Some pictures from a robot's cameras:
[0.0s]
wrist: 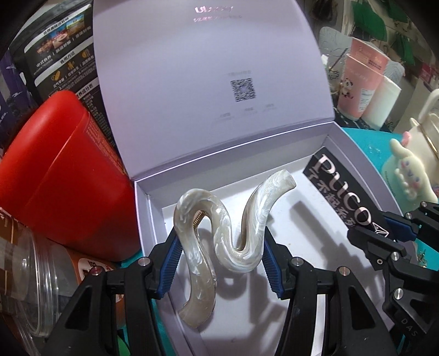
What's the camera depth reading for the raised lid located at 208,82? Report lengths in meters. 0.112
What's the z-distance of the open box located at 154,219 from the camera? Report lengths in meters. 0.136
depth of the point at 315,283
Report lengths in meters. 0.058
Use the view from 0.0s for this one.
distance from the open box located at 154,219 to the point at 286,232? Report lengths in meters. 0.123
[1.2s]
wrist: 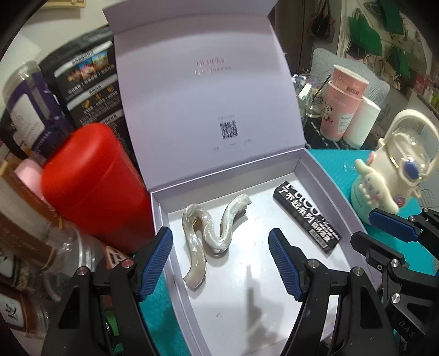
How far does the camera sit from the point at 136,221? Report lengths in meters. 0.168
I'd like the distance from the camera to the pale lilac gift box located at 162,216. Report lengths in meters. 0.198
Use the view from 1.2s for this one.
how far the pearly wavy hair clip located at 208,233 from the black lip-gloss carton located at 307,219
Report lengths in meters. 0.126
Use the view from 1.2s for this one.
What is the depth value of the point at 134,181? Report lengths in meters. 0.159
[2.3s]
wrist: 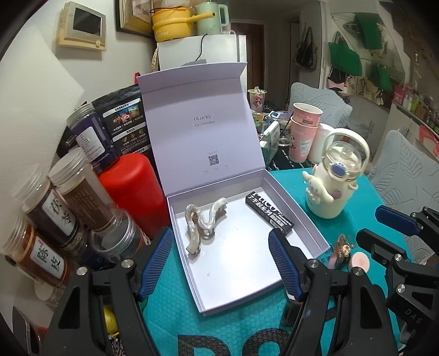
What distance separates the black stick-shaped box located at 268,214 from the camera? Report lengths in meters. 0.315
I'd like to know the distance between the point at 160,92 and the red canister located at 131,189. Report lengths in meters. 0.206
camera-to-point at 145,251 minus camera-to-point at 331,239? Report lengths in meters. -0.194
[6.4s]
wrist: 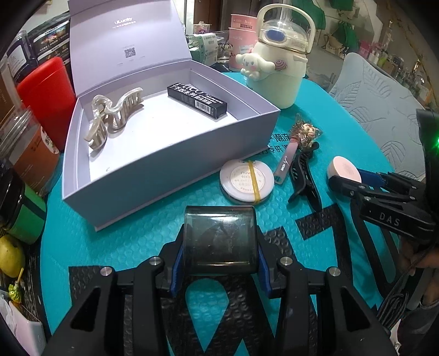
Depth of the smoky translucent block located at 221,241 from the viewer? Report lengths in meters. 0.089
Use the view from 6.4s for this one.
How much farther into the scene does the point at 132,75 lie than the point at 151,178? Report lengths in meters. 0.084
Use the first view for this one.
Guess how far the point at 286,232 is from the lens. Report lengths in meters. 0.150
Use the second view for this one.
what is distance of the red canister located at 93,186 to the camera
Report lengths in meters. 0.109
